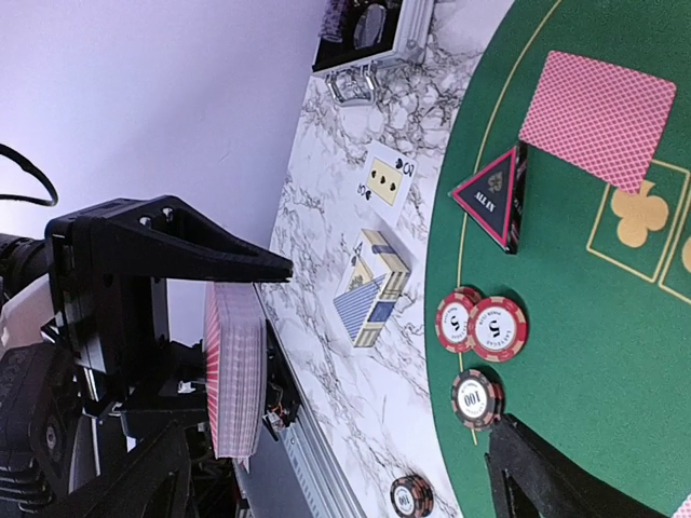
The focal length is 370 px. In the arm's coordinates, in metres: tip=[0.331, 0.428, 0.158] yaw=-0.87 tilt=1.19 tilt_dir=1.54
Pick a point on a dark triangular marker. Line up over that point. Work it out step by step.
Dark triangular marker: pixel (490, 194)
Where the gripper would land: (580, 379)
Gap right in the picture ~ -0.045 m
Gap up in the picture ~ 0.114 m
Picture right, in the arm's axes = (cos(yaw), sin(yaw)) = (cos(-0.87), sin(-0.87)) = (0.645, -0.764)
Picture up, in the arm's axes = (-sin(yaw), cos(yaw)) = (0.764, 0.645)
Move = gap right * picture right + gap up * picture up = -0.045 * (0.645, -0.764) + 0.114 * (0.764, 0.645) = (0.058, 0.108) m
New position = tip + move = (0.331, 0.428) + (0.058, 0.108) = (0.389, 0.536) m
Distance to move = sqrt(0.058**2 + 0.108**2) = 0.123 m
Lined up before the move (within 0.02 m)? 0.123 >= 0.02, so no
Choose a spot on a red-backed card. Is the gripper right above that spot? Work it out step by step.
Red-backed card: pixel (598, 113)
Where the gripper would land: (580, 379)
Gap right in the picture ~ 0.037 m
Gap up in the picture ~ 0.138 m
Picture right, in the arm's axes = (cos(yaw), sin(yaw)) = (cos(-0.87), sin(-0.87)) = (0.645, -0.764)
Picture up, in the arm's axes = (-sin(yaw), cos(yaw)) = (0.764, 0.645)
Move = gap right * picture right + gap up * picture up = 0.037 * (0.645, -0.764) + 0.138 * (0.764, 0.645) = (0.129, 0.061) m
New position = tip + move = (0.331, 0.428) + (0.129, 0.061) = (0.460, 0.489) m
Distance to move = sqrt(0.129**2 + 0.061**2) = 0.143 m
Lined up (within 0.02 m)? 0.143 >= 0.02, so no
